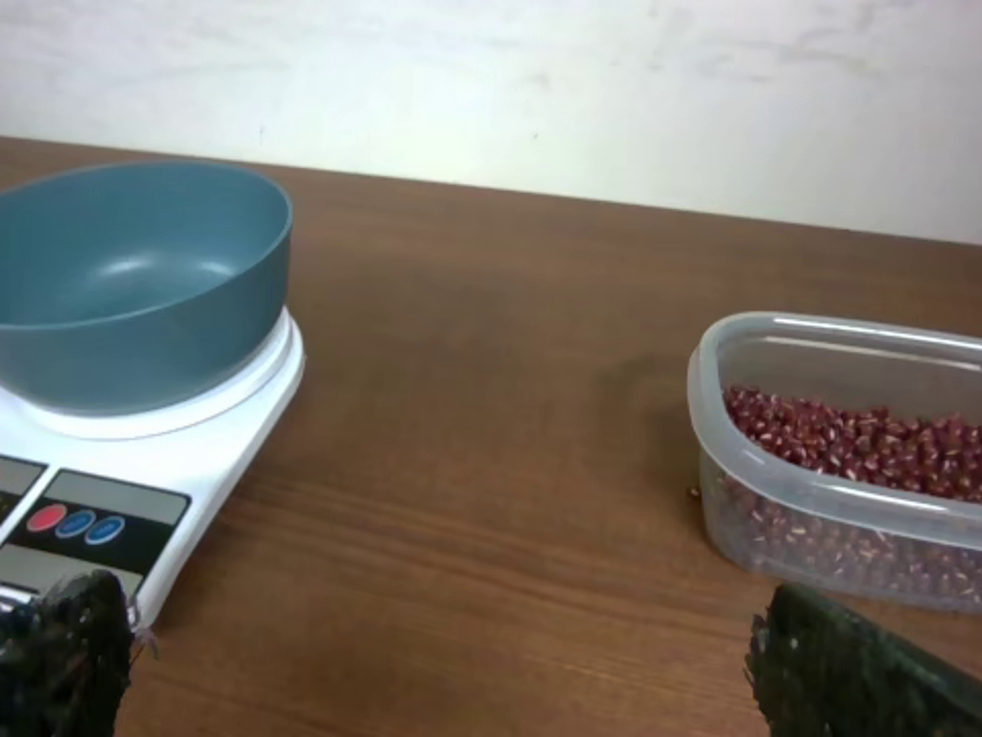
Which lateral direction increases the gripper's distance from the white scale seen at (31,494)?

right

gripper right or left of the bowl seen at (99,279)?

right

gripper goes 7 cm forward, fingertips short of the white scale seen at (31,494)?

yes

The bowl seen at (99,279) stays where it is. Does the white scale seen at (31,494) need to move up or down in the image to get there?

up

